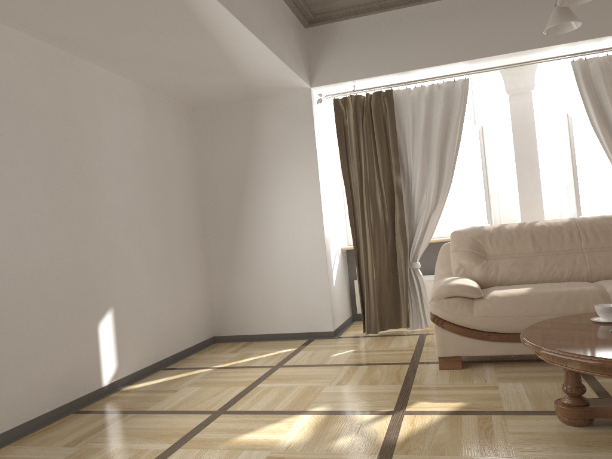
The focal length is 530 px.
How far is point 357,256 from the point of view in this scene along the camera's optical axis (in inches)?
194

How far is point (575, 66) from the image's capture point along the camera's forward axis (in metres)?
4.42

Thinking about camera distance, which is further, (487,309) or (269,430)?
(487,309)

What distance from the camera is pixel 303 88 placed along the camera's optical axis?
16.0ft

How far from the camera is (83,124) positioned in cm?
361

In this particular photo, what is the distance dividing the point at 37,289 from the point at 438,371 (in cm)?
249

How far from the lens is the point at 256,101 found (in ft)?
16.5

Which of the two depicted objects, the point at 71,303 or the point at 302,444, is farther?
the point at 71,303

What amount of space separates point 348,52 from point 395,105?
640 millimetres

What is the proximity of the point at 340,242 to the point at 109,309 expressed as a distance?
8.25 feet

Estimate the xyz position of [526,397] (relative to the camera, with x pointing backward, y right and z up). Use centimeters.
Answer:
(-275, 114, -87)

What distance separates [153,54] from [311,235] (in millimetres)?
2067

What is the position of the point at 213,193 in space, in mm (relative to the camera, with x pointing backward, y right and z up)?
(-5149, -897, 351)

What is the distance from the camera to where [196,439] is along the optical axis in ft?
8.45

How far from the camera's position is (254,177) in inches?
198

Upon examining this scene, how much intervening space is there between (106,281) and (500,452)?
8.94 feet

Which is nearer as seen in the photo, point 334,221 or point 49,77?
point 49,77

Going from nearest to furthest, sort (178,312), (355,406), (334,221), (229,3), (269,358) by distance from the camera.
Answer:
(355,406)
(229,3)
(269,358)
(178,312)
(334,221)

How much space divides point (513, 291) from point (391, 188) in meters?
1.75

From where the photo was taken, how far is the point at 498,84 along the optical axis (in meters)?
5.27

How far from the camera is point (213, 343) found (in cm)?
506

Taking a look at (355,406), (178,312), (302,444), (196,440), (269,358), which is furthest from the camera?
(178,312)

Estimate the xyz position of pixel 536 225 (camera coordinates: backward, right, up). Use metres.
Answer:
(-3.93, 1.71, 0.03)
